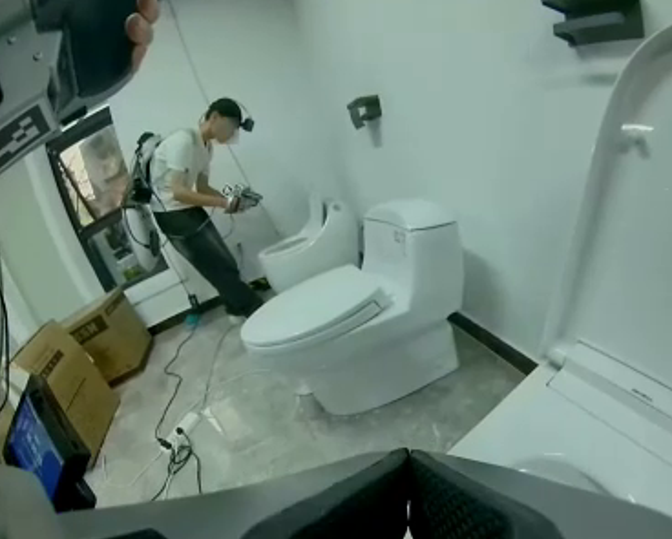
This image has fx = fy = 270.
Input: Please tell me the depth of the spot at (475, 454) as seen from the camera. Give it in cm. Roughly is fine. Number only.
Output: 27
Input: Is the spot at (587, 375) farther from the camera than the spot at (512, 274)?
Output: No
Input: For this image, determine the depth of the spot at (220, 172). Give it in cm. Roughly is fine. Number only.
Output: 207
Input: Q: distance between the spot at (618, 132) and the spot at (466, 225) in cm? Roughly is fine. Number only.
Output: 69
